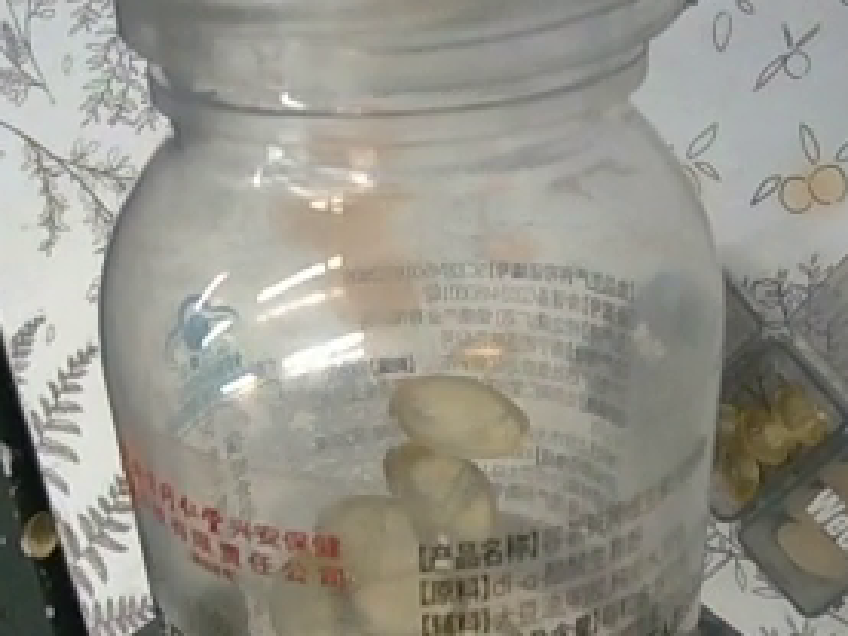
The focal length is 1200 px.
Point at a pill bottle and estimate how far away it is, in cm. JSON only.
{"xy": [411, 276], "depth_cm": 7.9}
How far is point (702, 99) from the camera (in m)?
0.305
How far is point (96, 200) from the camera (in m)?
0.348
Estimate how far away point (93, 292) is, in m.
0.347
